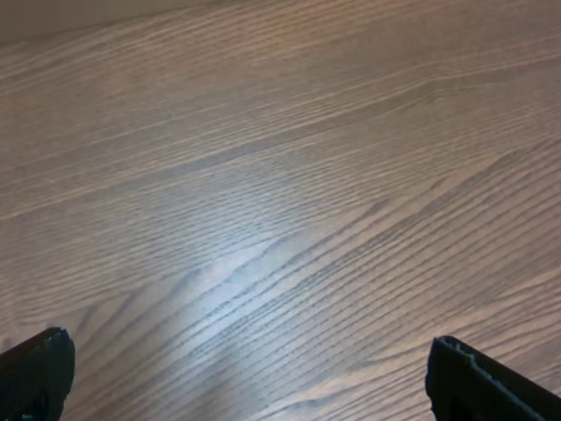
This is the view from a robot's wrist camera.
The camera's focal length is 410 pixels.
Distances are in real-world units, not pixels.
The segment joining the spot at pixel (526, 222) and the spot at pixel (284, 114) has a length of 10.4 inches.
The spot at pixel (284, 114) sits 15.6 inches from the camera.
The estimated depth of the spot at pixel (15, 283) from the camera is 11.7 inches.
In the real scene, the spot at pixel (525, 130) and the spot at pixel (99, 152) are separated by 17.3 inches, point to point.
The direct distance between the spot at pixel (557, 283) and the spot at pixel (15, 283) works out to 19.0 inches.
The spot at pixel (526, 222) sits 16.5 inches from the camera.
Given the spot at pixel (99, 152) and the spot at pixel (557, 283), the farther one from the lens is the spot at pixel (557, 283).
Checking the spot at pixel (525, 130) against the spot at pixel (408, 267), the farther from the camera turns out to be the spot at pixel (525, 130).
